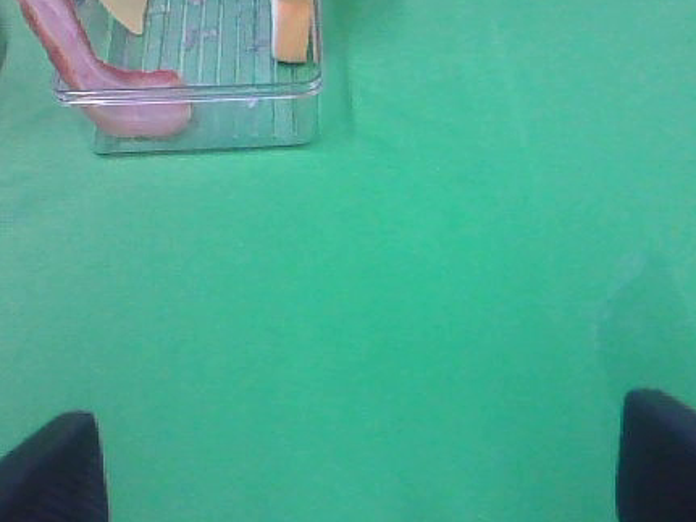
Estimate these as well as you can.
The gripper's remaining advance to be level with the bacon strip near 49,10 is 30.7 cm.
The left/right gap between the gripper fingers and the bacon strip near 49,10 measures 13.8 cm to the left.
